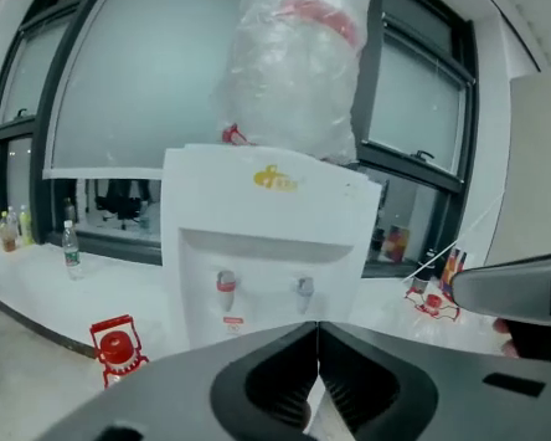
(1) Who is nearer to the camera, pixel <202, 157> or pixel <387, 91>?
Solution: Pixel <202, 157>
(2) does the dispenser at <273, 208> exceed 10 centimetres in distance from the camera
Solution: Yes
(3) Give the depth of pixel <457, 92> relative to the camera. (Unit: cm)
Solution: Approximately 77.7 centimetres
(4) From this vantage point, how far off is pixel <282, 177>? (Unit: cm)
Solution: Approximately 22.4 centimetres
